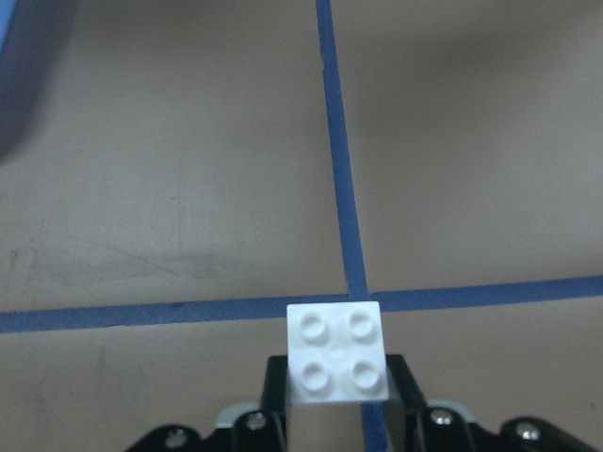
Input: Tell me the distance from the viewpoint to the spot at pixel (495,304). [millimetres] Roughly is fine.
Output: 209
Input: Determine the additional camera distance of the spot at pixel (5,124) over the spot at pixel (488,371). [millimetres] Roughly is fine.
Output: 61
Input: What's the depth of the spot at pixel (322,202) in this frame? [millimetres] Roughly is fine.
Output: 234
